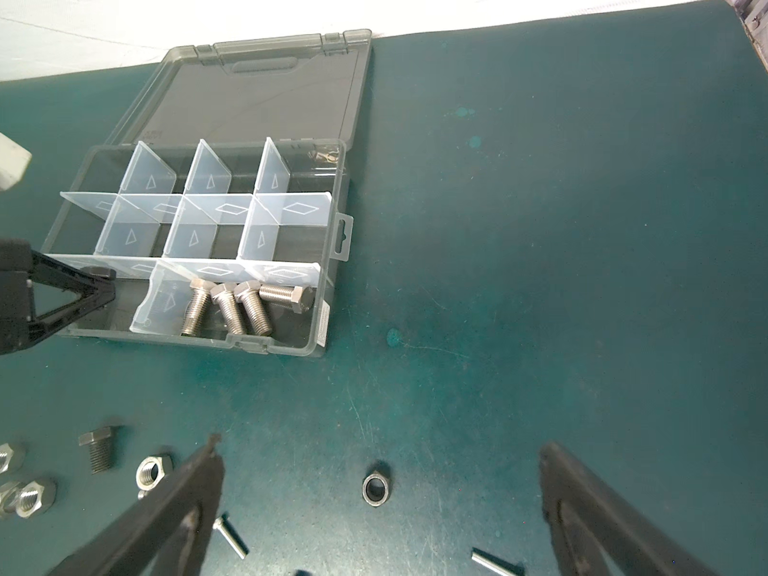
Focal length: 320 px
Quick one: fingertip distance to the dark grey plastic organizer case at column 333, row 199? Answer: 24.0 centimeters.
